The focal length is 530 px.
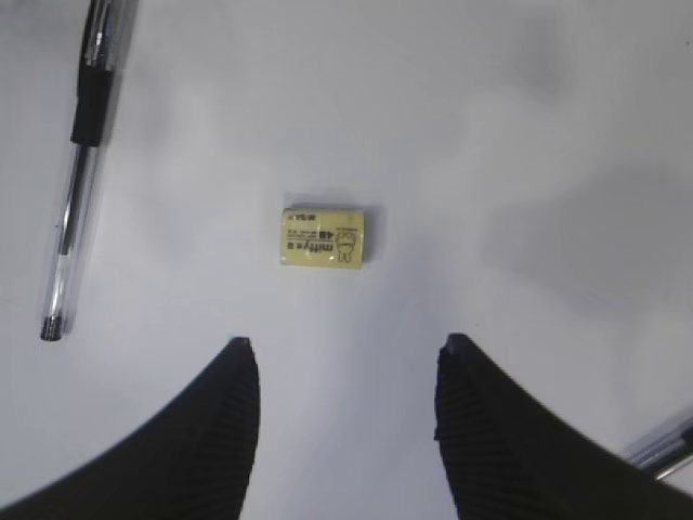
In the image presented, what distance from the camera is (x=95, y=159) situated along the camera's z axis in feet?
0.707

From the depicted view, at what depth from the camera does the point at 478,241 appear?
212 mm

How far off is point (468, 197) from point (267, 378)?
113mm

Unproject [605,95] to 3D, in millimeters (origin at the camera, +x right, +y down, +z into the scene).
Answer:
(96, -54, 200)

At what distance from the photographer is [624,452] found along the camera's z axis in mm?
224

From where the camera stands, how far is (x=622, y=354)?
0.216 meters

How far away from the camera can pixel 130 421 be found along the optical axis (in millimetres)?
236

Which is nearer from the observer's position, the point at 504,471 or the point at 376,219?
the point at 504,471

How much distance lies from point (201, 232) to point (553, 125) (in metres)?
0.145

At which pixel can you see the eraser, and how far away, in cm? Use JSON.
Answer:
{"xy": [323, 237], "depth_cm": 20.4}

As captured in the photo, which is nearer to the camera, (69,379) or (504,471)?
(504,471)

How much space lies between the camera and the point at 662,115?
199 millimetres

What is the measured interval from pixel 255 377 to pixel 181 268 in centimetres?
12.2

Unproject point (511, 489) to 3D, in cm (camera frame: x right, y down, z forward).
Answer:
(2.2, 3.4, 7.3)

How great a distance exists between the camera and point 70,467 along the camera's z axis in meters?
0.243

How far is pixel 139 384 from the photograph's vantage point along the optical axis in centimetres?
23.3

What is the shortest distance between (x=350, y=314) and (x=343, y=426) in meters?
0.050

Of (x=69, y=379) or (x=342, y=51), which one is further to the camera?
(x=69, y=379)
